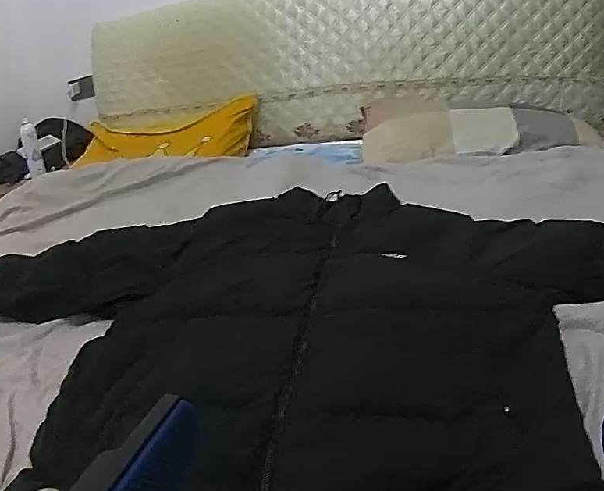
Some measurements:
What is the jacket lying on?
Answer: A bed with a pale cover
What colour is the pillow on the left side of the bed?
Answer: Yellow
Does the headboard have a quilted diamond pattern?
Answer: Yes, the headboard has a quilted diamond pattern.
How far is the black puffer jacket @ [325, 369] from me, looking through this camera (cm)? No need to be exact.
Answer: 44 centimetres
